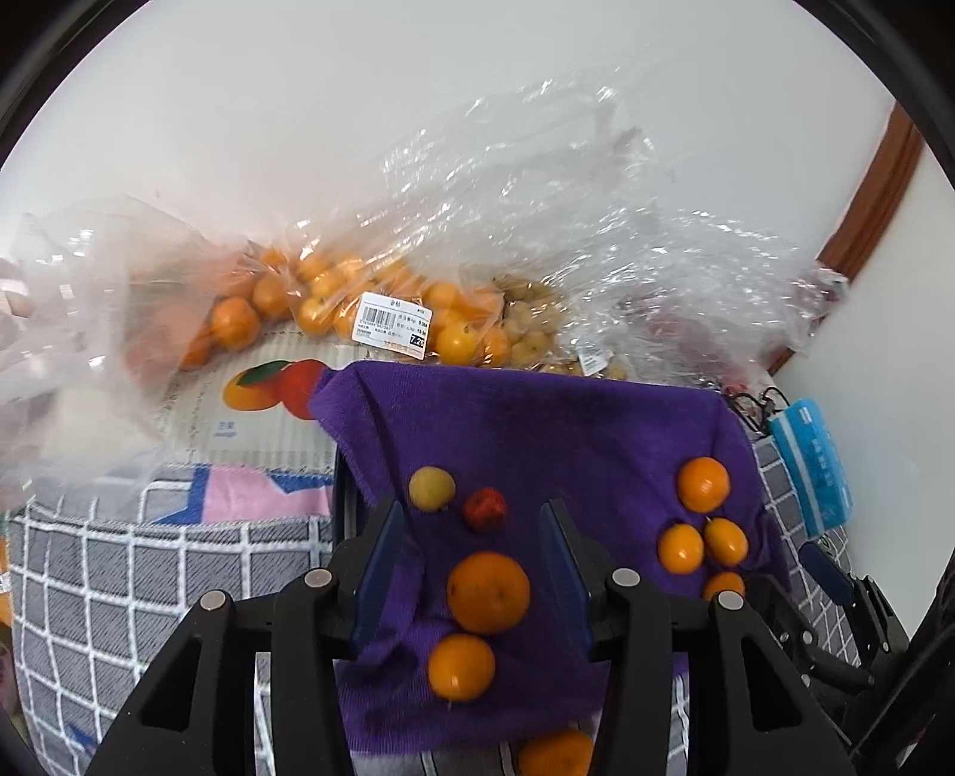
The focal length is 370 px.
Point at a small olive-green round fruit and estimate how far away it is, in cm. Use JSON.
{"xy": [433, 489], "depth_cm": 19.1}
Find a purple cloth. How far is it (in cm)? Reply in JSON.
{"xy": [604, 446], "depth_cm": 25.9}
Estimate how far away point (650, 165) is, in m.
0.25
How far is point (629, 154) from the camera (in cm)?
24.0
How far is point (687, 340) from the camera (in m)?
0.27
